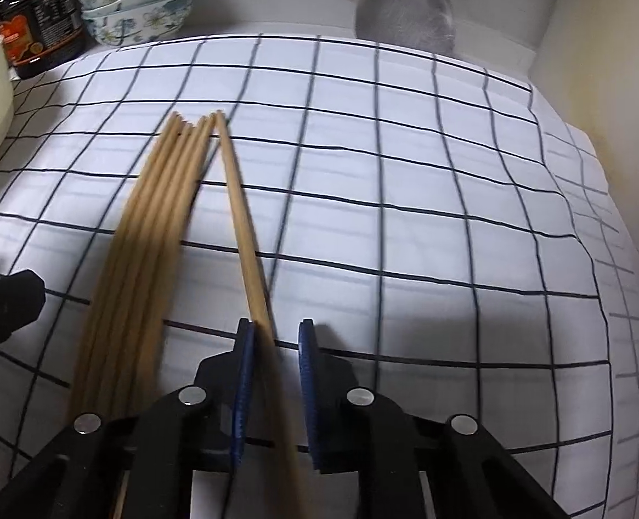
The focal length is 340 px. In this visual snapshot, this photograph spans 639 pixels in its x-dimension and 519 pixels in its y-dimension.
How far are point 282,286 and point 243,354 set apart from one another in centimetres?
4.7

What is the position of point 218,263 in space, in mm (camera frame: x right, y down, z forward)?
(-44, 2, 142)

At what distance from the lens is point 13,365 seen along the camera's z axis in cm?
10.0

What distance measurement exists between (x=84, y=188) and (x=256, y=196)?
103 millimetres

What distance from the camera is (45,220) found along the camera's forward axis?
0.142m

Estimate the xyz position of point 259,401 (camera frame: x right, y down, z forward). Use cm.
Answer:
(-2.1, 5.2, 11.4)

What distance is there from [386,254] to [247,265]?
0.063 m

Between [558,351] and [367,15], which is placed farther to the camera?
[367,15]

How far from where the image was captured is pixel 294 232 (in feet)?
0.509

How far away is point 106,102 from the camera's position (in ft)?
0.659

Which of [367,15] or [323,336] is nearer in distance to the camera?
[323,336]

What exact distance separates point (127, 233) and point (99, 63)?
203 mm

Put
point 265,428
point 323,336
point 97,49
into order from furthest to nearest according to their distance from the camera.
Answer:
point 97,49
point 323,336
point 265,428

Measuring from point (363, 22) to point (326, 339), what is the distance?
0.859ft

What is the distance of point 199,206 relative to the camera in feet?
0.516

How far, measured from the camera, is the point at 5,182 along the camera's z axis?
0.152 m

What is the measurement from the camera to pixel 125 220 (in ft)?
0.477

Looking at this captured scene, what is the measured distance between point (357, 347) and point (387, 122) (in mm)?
151

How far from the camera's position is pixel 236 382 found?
0.084 meters

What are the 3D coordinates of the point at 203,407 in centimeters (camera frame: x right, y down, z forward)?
(-2.7, 3.5, 7.2)

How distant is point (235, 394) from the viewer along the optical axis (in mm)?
80

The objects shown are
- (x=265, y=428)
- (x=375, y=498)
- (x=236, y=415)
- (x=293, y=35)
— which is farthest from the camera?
(x=293, y=35)

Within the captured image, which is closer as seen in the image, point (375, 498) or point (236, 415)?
point (375, 498)
